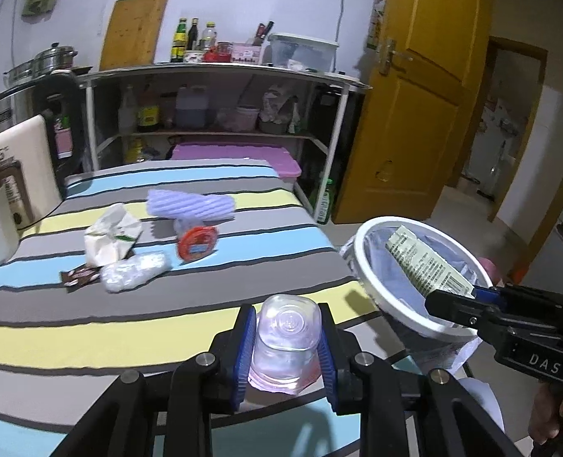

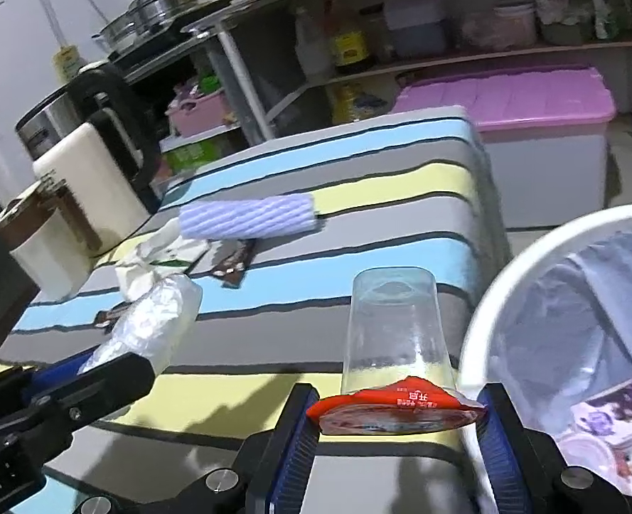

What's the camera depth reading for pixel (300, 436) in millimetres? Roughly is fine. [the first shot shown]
approx. 133 mm
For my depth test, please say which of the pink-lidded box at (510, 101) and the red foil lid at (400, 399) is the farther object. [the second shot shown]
the pink-lidded box
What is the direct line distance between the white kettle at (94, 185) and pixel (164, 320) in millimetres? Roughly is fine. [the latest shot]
approx. 416 mm
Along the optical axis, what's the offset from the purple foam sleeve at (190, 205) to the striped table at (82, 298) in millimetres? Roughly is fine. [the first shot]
approx. -87 mm
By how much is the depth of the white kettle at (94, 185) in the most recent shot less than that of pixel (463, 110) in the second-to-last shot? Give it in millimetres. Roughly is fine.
618 mm
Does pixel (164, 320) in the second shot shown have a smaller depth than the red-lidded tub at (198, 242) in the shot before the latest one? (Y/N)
Y
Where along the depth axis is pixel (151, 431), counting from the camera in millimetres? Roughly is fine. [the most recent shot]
approx. 258 mm
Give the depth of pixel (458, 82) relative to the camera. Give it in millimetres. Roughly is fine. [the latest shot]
approx. 1063 mm
